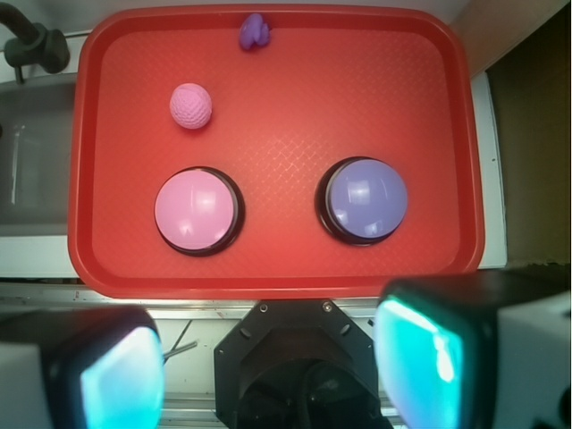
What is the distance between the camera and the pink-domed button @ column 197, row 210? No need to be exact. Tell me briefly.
The depth is 27 centimetres.
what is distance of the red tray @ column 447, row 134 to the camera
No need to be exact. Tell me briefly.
That's 31 centimetres.
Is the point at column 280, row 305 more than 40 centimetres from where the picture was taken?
No
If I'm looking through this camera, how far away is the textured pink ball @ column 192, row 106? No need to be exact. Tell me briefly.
Approximately 28 centimetres.
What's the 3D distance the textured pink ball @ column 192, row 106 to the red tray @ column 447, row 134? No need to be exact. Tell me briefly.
Around 27 centimetres, point to point.
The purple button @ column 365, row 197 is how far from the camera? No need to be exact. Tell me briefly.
27 centimetres or so.
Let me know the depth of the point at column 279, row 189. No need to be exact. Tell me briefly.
The point at column 279, row 189 sits about 30 centimetres away.
